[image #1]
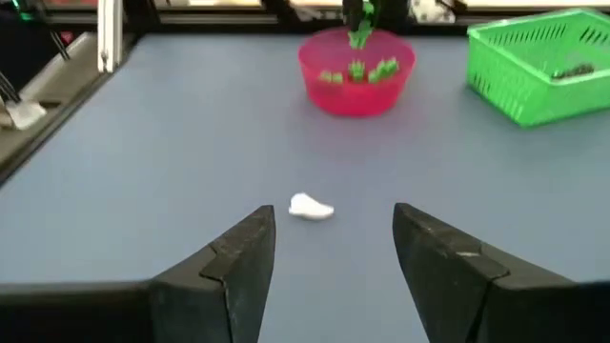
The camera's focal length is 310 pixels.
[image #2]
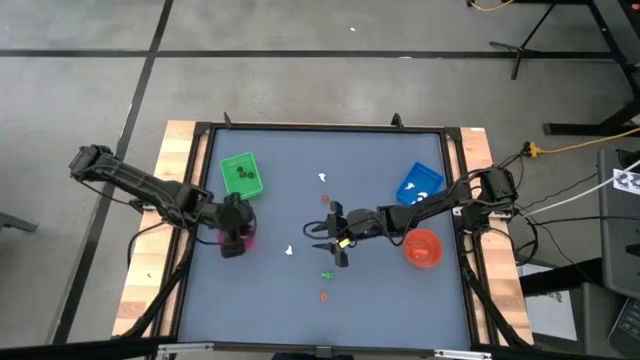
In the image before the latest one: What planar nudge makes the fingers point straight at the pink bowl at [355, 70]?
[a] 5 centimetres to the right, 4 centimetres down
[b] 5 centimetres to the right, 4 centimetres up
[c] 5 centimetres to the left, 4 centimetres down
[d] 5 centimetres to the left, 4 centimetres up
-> [b] 5 centimetres to the right, 4 centimetres up
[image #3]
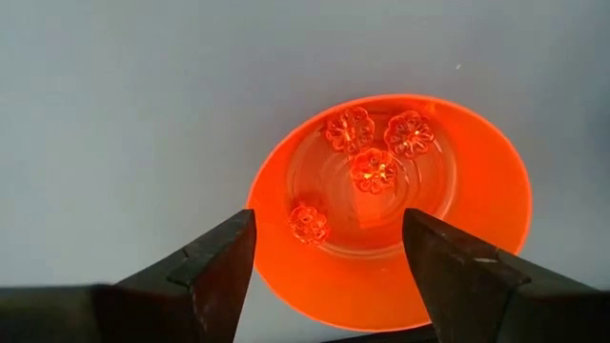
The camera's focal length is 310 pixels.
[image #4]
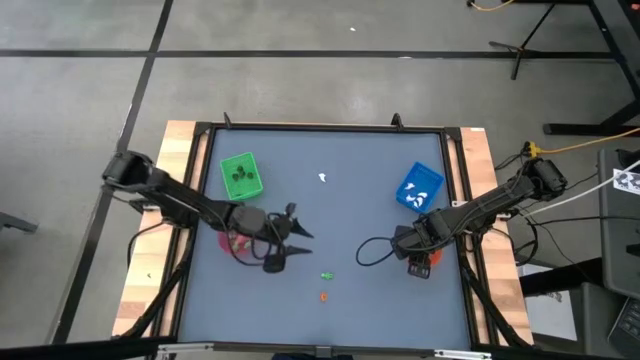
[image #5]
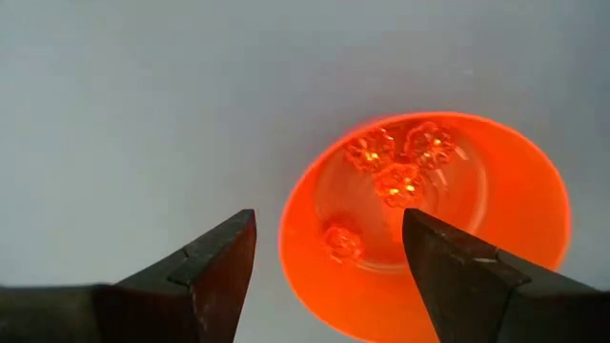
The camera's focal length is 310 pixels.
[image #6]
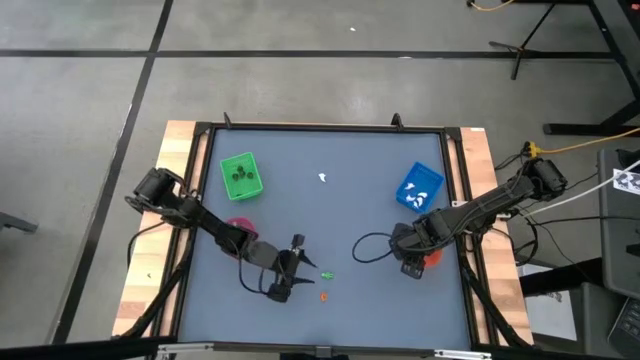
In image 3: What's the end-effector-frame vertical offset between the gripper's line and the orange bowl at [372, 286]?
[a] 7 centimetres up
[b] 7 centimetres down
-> [b] 7 centimetres down
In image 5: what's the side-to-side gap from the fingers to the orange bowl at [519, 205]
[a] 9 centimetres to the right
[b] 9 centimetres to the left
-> [a] 9 centimetres to the right
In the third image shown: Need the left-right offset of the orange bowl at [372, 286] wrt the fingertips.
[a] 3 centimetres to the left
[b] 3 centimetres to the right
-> [b] 3 centimetres to the right
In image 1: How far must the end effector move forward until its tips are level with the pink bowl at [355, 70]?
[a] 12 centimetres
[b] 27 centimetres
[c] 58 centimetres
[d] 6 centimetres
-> [b] 27 centimetres
